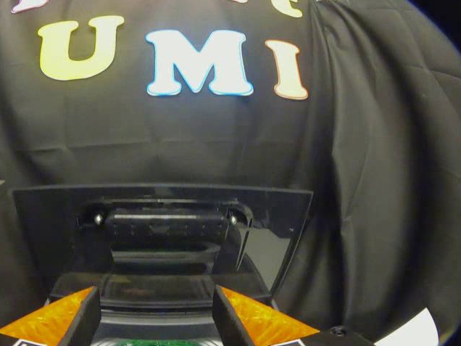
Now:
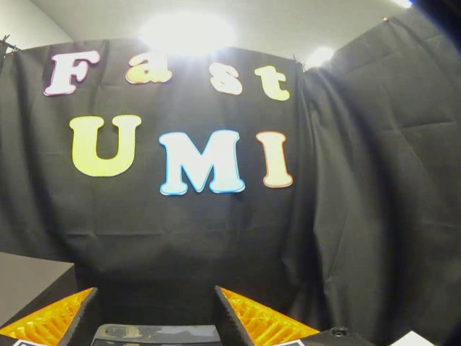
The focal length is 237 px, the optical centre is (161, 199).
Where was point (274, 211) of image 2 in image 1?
[286, 126]
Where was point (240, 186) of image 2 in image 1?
[247, 89]
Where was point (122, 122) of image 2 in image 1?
[100, 23]
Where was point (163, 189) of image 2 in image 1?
[151, 89]
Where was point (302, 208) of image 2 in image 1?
[318, 131]
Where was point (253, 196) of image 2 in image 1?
[261, 105]
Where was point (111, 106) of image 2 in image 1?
[88, 11]
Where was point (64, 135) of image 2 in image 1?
[32, 44]
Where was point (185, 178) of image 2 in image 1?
[179, 76]
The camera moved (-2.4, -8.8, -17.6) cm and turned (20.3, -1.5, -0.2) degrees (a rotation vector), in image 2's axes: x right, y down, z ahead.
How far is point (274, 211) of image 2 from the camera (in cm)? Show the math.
Same point in image 1: (286, 126)
Lens distortion: too large to triangulate
Estimated depth ≈ 96.9 cm
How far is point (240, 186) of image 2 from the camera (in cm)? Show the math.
Same point in image 1: (247, 89)
Lens distortion: too large to triangulate
Estimated depth ≈ 93.9 cm
